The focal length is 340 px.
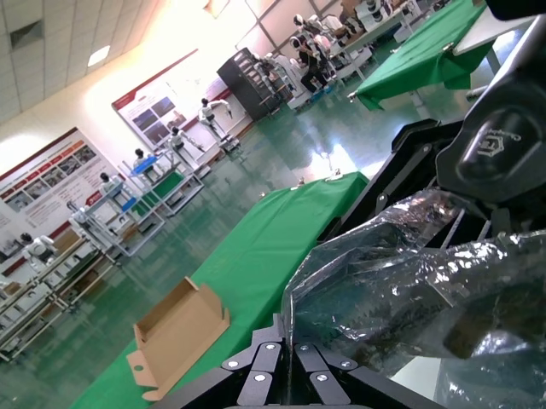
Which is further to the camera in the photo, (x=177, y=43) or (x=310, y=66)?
(x=177, y=43)

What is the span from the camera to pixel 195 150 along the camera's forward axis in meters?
7.684

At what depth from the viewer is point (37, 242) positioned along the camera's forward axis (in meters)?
5.895

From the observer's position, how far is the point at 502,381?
336 millimetres

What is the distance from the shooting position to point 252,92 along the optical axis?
304.52 inches

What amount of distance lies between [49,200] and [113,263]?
1882mm

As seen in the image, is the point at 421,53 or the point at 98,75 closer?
the point at 421,53

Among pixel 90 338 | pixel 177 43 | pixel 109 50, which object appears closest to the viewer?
pixel 90 338

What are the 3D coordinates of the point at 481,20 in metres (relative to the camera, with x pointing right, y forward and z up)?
(1.005, 1.577, 0.873)

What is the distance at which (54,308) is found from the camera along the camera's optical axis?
19.278 feet

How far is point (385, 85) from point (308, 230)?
3.804 feet

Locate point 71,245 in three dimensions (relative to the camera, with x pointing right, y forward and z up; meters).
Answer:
(-3.680, 6.124, -0.791)

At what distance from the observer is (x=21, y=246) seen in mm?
6186

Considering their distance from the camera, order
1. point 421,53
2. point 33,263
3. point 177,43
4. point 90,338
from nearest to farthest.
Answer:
point 421,53
point 90,338
point 33,263
point 177,43

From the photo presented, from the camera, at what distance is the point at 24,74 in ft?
17.807

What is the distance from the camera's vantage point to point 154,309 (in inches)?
45.09

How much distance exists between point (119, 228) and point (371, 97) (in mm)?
5869

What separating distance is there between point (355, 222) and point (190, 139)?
23.813ft

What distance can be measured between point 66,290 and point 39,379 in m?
1.805

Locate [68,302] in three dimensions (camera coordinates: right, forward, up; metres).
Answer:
(-3.579, 5.871, -1.757)

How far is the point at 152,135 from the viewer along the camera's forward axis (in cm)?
754.1

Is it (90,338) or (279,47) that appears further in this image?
(279,47)

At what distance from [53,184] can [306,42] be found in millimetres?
5641
